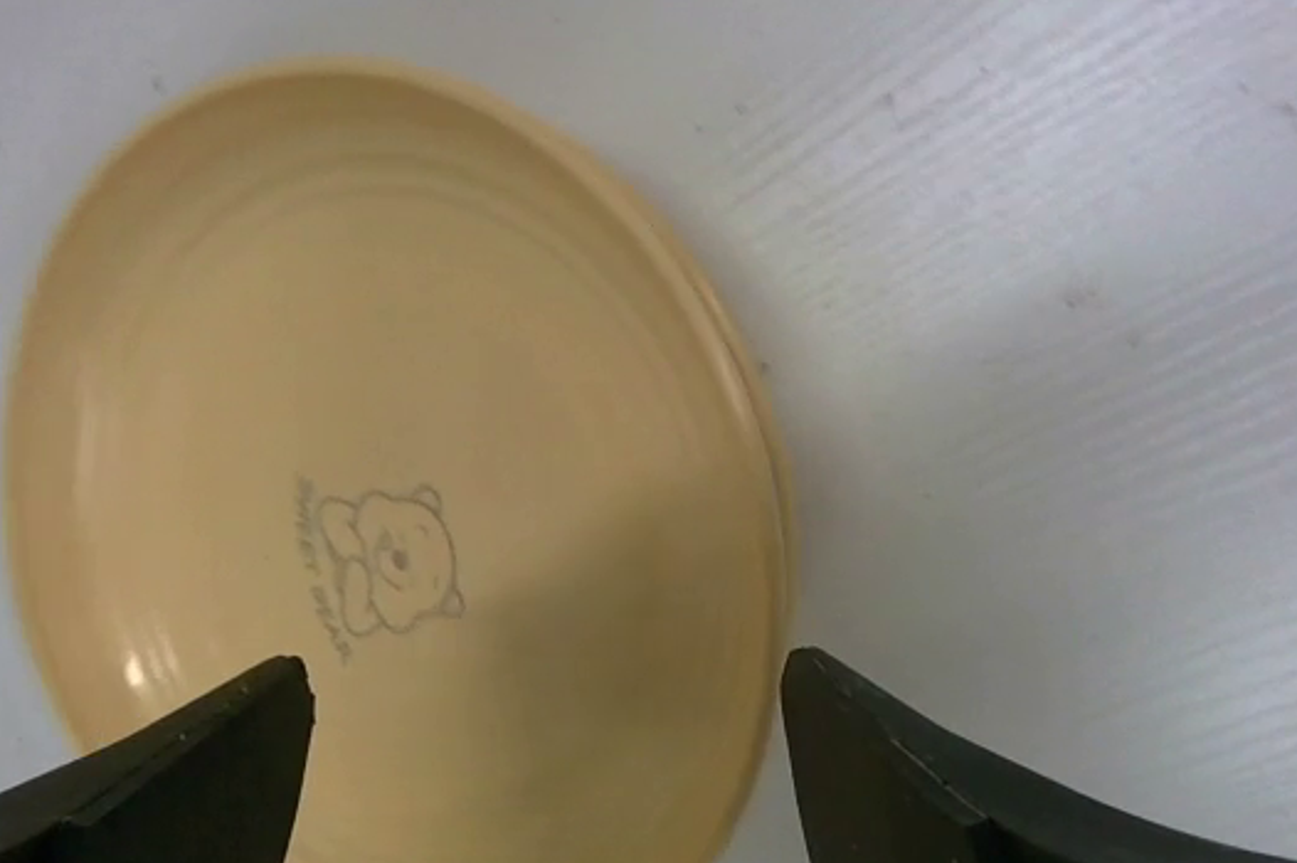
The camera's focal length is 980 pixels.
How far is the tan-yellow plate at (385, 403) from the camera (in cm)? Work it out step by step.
True size ≈ 19.6 cm
Edges: (91, 182), (714, 852)
Size in pixels = √((714 − 91)² + (852 − 182)²) = 915 px
Depth = focal length × true size ÷ size in pixels = 980 × 19.6 ÷ 915 = 21.0 cm
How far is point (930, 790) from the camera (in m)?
0.09
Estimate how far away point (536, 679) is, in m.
0.23
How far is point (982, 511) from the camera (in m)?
0.20
